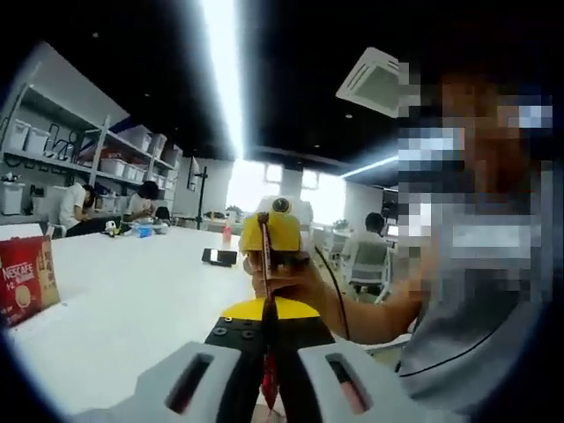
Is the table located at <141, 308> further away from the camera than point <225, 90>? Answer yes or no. no
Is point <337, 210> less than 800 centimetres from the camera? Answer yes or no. yes
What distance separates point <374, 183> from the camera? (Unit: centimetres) 531.4 centimetres
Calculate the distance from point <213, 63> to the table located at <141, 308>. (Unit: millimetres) 2452 millimetres
